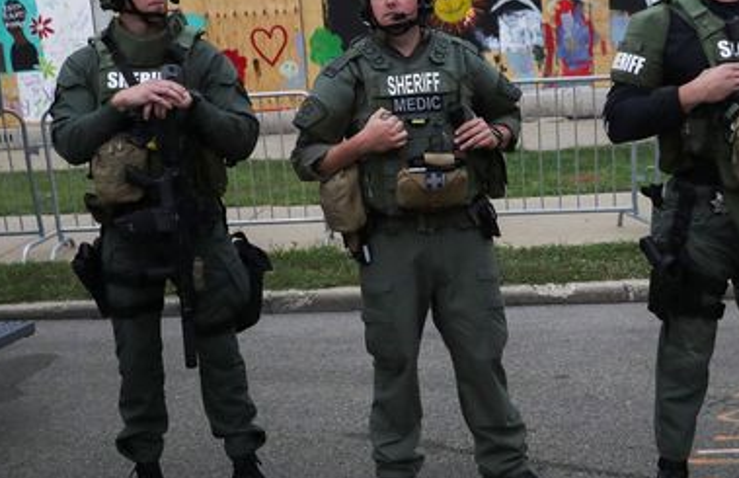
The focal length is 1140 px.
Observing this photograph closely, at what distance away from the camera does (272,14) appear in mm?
15735

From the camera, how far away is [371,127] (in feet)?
12.6

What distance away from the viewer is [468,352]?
4061 mm

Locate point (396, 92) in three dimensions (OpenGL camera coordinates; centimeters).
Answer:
(10, 51, -395)

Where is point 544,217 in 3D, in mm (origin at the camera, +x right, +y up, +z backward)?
(1455, 178, -9395)

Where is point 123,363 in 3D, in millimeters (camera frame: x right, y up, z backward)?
(-897, -456, -4172)

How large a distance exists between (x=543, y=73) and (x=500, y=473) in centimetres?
1174

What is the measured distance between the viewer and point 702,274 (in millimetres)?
3822

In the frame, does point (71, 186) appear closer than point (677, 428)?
No

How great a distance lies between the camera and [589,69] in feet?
49.8

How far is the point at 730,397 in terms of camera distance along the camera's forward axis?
5184 mm

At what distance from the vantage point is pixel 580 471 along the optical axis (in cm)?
442

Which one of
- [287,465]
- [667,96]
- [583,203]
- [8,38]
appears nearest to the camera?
[667,96]

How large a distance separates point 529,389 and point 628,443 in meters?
0.91

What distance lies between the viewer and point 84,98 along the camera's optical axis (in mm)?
4020

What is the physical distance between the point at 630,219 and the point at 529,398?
13.3 feet

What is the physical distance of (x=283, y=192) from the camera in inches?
385

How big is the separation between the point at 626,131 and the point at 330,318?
371 cm

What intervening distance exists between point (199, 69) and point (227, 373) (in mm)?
1118

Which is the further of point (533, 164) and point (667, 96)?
point (533, 164)

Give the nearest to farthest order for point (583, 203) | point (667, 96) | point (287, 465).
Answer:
point (667, 96)
point (287, 465)
point (583, 203)

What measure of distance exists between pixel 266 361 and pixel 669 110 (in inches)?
128

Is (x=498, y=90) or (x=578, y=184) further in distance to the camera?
(x=578, y=184)
